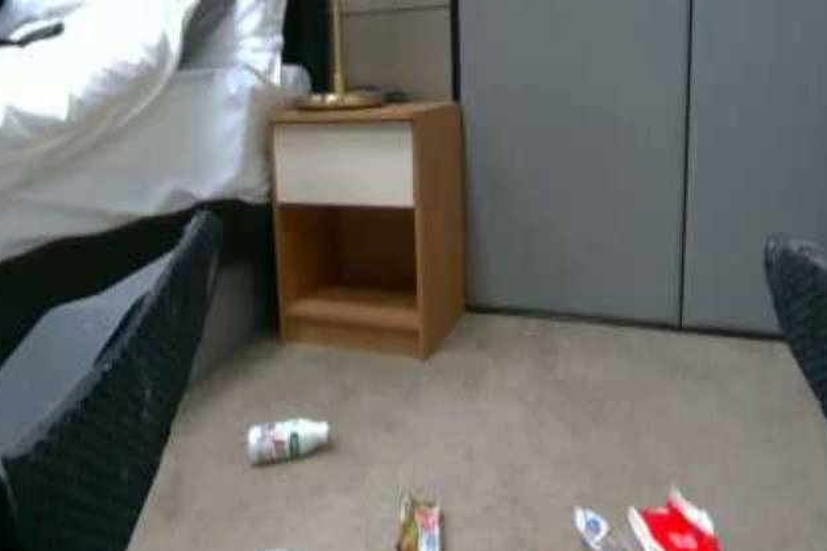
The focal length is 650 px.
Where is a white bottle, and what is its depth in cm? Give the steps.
Position in the image: (293, 439)
Edge pixels: (248, 446), (328, 433)
Size in pixels = √((328 − 248)² + (446 − 433)²) = 81 px
True size ≈ 13.3 cm
Depth = focal length × true size / size in pixels = 650 × 13.3 / 81 = 106.7 cm
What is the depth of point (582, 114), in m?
1.527
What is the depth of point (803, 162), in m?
1.400
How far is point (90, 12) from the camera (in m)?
1.163
